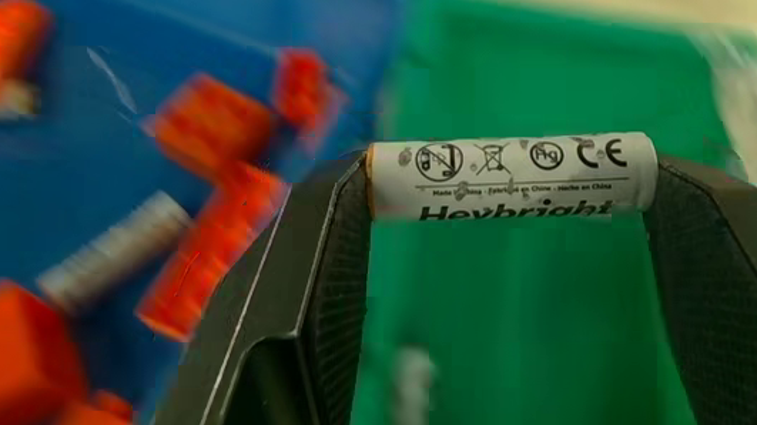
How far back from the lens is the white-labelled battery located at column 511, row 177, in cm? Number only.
9.1
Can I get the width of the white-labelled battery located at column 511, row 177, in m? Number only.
0.013
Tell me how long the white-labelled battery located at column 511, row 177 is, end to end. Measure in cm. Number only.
4.6
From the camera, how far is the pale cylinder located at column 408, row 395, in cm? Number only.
15.2
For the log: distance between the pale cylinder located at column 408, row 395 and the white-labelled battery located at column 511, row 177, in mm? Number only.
90
